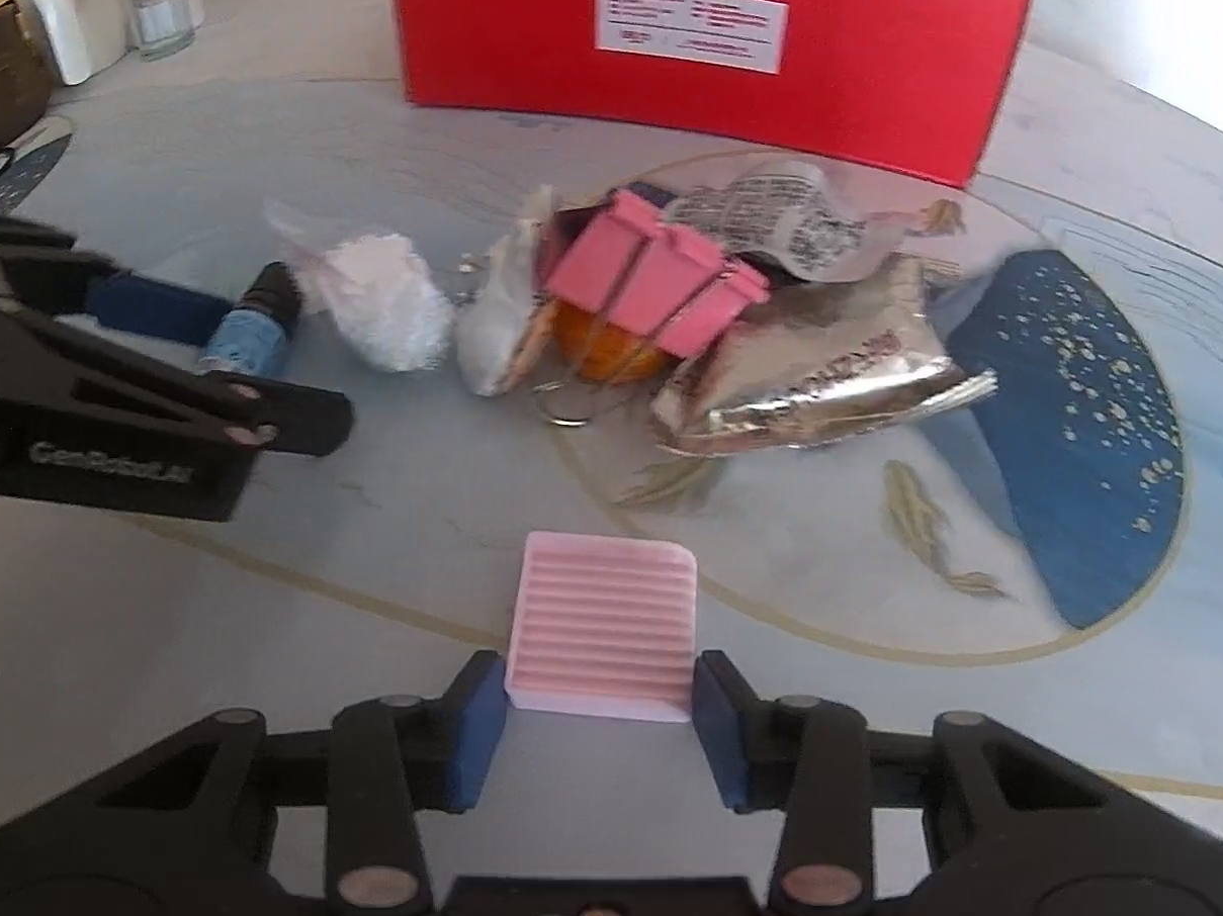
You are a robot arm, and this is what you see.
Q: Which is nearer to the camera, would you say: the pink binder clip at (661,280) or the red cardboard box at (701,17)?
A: It's the pink binder clip.
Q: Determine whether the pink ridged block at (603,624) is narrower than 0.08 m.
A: yes
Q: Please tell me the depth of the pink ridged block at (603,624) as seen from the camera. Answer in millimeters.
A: I'd say 158 mm.
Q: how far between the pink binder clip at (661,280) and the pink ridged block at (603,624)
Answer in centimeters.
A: 8.7 cm
